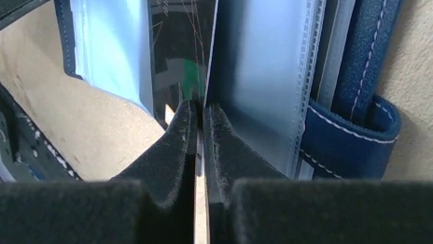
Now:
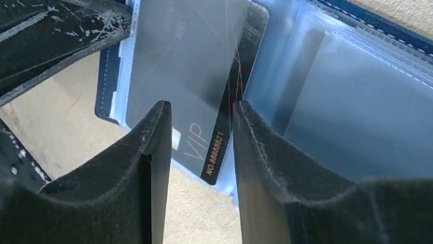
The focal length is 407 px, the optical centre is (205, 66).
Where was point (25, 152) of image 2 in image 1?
[39, 133]
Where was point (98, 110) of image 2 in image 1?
[66, 69]
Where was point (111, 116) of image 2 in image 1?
[76, 72]
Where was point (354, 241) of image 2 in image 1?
on the gripper
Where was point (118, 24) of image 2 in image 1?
out of view
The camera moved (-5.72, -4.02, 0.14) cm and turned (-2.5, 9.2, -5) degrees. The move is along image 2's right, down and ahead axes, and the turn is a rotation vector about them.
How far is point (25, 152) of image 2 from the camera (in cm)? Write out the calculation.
Same point in image 1: (39, 133)
Lens distortion: small
Corrected for the turn = (39, 133) rotated by (2.5, -9.2, 5) degrees = (-47, 101)
Disparity in x = -47 − 25 = -72 px
Pixels from centre = -47 − 205 = -252 px
Depth = (focal length × move right − pixels from centre × move ahead) ÷ disparity = (407 × (-5.72) − (-252) × 0.14) ÷ (-72) = (-2328.04 − (-35.28)) ÷ (-72) = -2292.76 ÷ (-72) = 31.8 cm
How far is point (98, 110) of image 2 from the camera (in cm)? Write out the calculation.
Same point in image 1: (66, 69)
Lens distortion: small
Corrected for the turn = (66, 69) rotated by (2.5, -9.2, 5) degrees = (-11, 35)
Disparity in x = -11 − 98 = -109 px
Pixels from centre = -11 − 205 = -216 px
Depth = (focal length × move right − pixels from centre × move ahead) ÷ disparity = (407 × (-5.72) − (-216) × 0.14) ÷ (-109) = (-2328.04 − (-30.24)) ÷ (-109) = -2297.8 ÷ (-109) = 21.1 cm
